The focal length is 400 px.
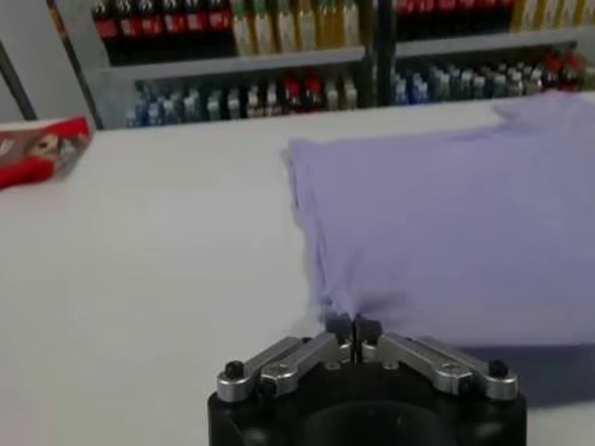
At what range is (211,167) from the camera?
0.554 metres

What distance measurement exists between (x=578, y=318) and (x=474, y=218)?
141 millimetres

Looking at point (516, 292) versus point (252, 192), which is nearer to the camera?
point (516, 292)

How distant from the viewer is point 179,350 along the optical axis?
0.308 m

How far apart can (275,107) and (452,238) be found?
1167 mm

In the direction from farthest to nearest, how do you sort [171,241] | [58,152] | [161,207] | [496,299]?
[58,152] → [161,207] → [171,241] → [496,299]

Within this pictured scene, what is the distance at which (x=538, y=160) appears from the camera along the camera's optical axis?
0.487 metres

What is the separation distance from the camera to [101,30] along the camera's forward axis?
1318 mm

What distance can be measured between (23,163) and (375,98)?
109.5 cm

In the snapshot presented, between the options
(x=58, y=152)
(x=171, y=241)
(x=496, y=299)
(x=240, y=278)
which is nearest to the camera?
(x=496, y=299)

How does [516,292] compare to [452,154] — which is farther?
[452,154]

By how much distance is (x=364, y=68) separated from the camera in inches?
53.98

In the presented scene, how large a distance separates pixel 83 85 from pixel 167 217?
108.6 centimetres

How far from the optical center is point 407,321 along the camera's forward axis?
0.304m

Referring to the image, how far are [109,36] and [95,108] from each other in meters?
0.230

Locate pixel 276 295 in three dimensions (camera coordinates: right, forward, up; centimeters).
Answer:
(-1.7, 34.6, -6.2)

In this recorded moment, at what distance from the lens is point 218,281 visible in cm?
36.7

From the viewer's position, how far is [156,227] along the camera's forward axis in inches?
17.67

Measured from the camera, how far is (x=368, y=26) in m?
1.273

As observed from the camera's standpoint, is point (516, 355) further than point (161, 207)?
No

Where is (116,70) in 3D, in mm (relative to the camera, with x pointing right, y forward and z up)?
(-590, 1362, 498)

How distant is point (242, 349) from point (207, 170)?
30.7cm

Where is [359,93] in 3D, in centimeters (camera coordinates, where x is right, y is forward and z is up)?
(22.9, 146.3, 47.3)
